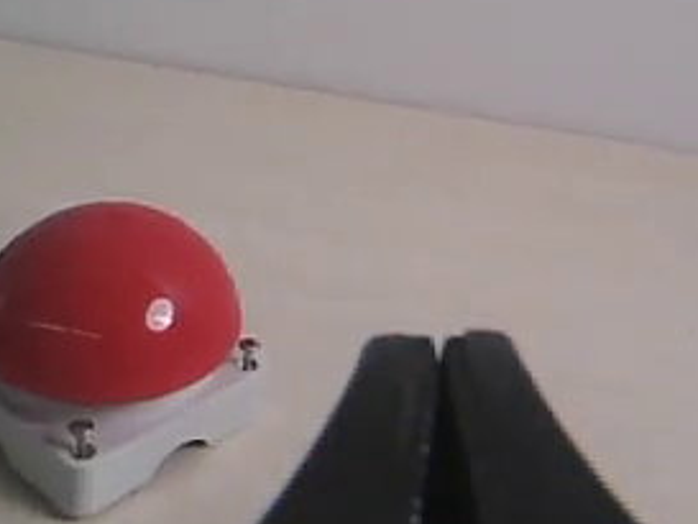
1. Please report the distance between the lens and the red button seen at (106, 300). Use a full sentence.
From the lens, the red button seen at (106, 300) is about 41.8 centimetres away.
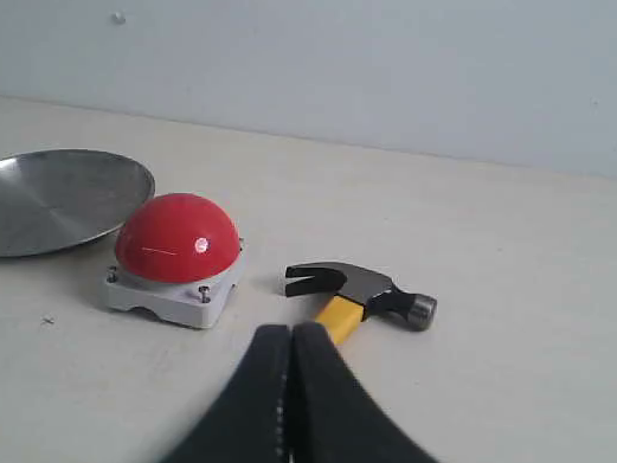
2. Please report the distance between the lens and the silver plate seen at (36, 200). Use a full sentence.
From the lens, the silver plate seen at (36, 200) is about 57.6 centimetres away.
